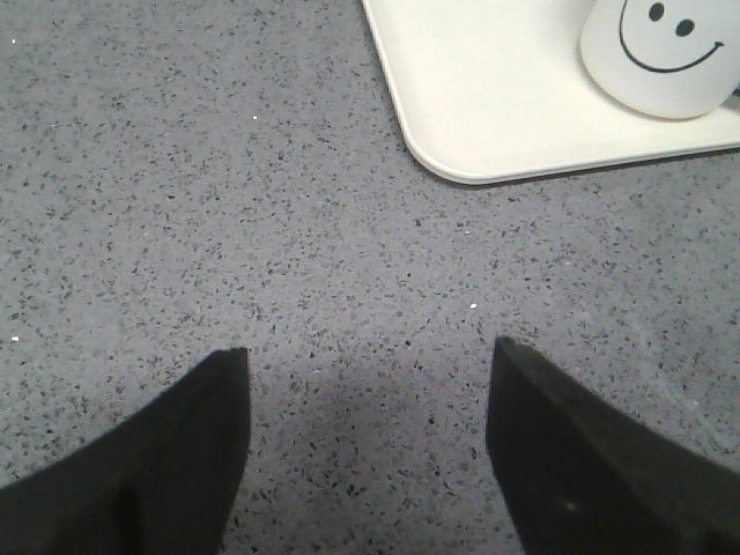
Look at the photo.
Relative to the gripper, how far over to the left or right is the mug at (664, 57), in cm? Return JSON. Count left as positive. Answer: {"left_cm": -14.0}
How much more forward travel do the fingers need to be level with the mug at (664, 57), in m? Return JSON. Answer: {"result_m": 0.185}
